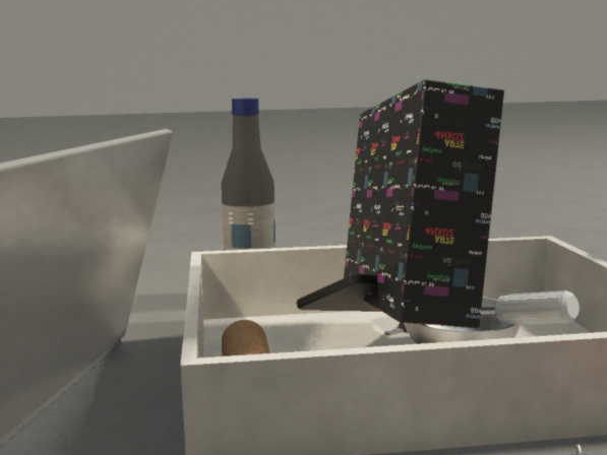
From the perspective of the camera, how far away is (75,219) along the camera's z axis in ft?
1.658

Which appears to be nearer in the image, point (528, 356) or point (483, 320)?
point (528, 356)

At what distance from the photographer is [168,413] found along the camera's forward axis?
551 mm

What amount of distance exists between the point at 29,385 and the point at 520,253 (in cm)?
52.2

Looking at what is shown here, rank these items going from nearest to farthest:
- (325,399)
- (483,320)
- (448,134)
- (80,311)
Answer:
1. (325,399)
2. (448,134)
3. (80,311)
4. (483,320)

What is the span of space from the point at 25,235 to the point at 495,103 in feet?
1.108

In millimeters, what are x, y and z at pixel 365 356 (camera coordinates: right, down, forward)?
(41, 86, 471)

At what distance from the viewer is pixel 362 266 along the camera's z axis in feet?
2.124

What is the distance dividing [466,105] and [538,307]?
18.3 centimetres

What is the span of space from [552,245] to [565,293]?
214 mm

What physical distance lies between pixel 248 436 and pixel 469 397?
0.504 feet

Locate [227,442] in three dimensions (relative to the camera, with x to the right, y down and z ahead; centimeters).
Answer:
(-5.1, 14.3, 47.1)

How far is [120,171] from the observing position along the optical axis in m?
0.555

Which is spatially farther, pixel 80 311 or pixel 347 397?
pixel 80 311

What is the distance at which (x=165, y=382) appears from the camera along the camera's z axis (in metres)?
0.608

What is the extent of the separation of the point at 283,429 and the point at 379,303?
14.7cm

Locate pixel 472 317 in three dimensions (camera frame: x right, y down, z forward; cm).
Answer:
(12.5, 6.7, 52.4)

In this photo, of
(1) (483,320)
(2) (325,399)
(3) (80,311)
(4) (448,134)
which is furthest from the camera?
(1) (483,320)

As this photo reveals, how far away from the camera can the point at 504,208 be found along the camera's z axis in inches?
53.17

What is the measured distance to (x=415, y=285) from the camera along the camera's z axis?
51.6 cm

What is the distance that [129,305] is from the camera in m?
0.681

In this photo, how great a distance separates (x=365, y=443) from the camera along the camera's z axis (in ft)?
1.590

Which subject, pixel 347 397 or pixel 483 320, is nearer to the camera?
pixel 347 397
